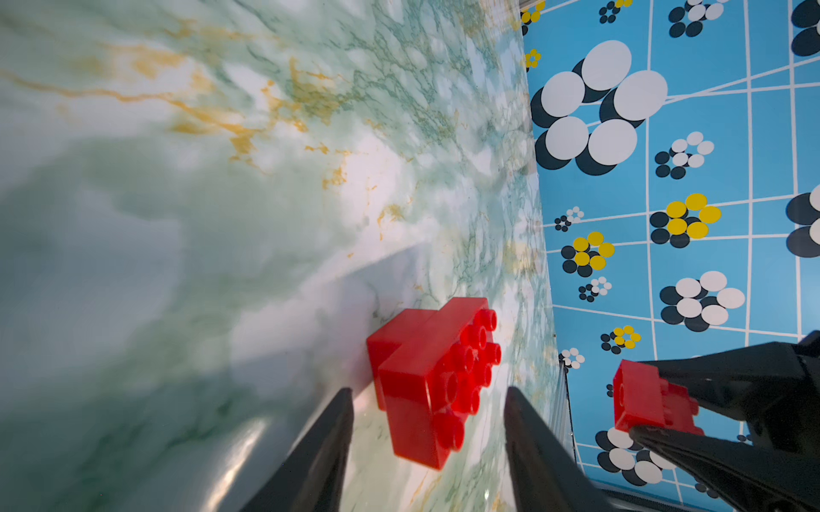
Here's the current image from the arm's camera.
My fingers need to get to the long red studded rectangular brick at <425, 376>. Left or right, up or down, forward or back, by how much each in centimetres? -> 0.1 cm to the right, 1.2 cm up, 0.0 cm back.
